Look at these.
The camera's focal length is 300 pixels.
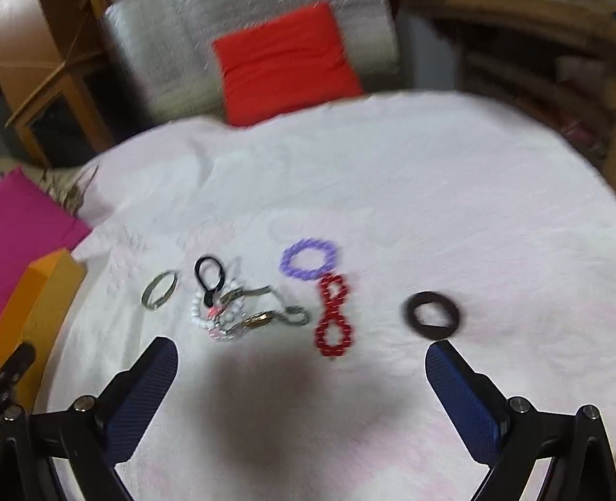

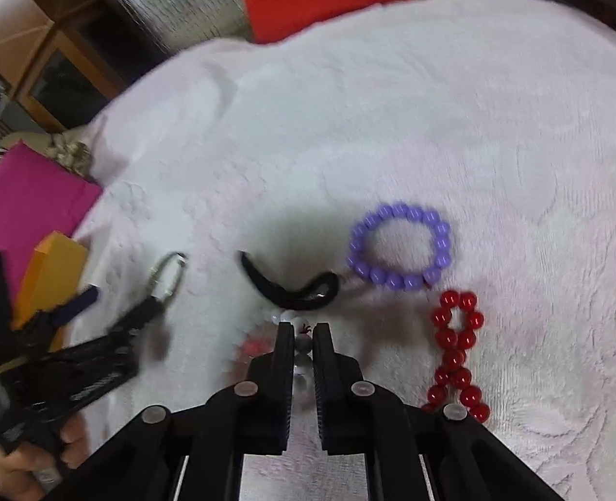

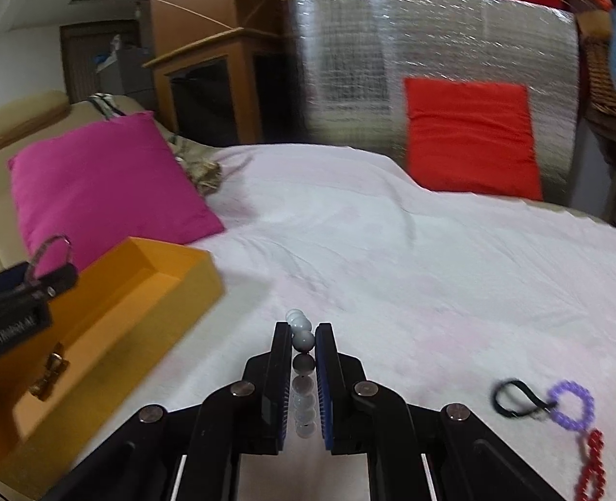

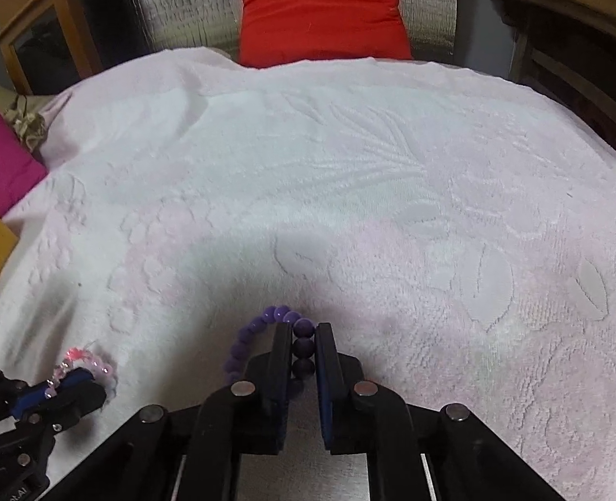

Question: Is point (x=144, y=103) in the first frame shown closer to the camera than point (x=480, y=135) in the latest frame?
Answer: no

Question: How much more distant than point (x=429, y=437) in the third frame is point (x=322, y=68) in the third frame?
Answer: 32 in

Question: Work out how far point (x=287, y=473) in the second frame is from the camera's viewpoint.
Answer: 5 in

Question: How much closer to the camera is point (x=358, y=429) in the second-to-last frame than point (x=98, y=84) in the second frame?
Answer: 23 in

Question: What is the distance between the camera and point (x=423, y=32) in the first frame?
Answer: 32 in

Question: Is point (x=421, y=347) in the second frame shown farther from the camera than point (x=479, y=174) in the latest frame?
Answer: no

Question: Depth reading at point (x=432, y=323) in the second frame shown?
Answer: 5 in

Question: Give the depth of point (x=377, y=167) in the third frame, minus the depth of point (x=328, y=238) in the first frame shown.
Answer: 11 in

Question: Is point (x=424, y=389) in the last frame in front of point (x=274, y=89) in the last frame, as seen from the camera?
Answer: yes

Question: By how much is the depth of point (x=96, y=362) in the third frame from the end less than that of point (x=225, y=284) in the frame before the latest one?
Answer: 10 in

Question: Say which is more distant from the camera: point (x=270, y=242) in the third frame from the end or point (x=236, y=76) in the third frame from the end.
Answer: point (x=236, y=76) in the third frame from the end

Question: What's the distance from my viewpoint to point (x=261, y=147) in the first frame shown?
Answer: 22 in

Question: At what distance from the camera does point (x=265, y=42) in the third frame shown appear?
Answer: 32 in

